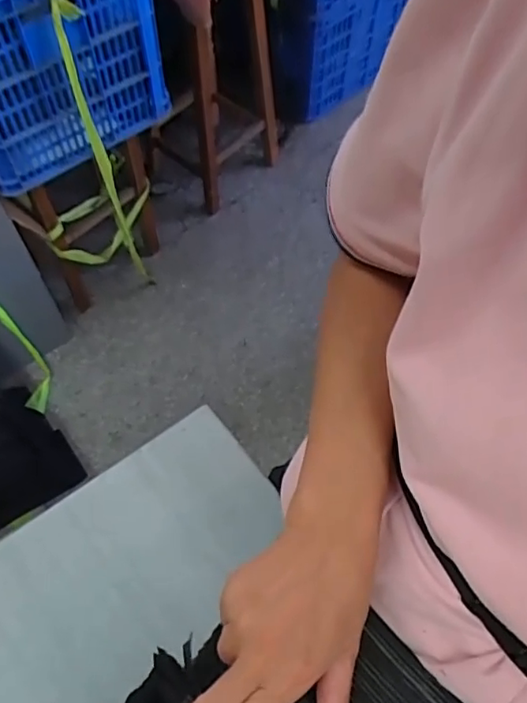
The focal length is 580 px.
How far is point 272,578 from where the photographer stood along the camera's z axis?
30.4 cm

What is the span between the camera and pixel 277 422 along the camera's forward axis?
137.7cm

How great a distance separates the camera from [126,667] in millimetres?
461

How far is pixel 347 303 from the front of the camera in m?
0.389

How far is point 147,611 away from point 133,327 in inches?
44.70

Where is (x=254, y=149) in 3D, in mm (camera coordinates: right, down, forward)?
(-26, -537, 1783)

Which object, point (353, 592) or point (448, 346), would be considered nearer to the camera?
point (448, 346)

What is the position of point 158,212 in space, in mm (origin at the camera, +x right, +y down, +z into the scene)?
(-280, -347, 1658)

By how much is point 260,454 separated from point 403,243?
1.024 metres

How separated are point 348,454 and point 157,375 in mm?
1169

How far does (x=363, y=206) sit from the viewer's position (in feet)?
1.132

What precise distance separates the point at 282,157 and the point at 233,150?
0.194 meters

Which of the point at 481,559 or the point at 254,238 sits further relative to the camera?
the point at 254,238

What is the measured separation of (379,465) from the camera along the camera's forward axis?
33.9cm

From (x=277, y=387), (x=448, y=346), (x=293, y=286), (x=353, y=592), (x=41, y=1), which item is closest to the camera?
(x=448, y=346)

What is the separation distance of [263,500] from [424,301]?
35.0 centimetres

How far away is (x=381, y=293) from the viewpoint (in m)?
0.389

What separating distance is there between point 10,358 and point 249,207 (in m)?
0.769

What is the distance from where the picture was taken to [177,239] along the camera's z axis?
5.479ft

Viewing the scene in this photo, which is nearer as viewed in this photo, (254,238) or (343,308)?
(343,308)

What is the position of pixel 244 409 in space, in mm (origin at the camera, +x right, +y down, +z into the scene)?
(-45, 152, 1403)

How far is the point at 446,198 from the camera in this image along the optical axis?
0.233 metres

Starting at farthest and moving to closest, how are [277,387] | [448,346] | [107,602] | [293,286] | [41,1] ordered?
1. [293,286]
2. [277,387]
3. [41,1]
4. [107,602]
5. [448,346]
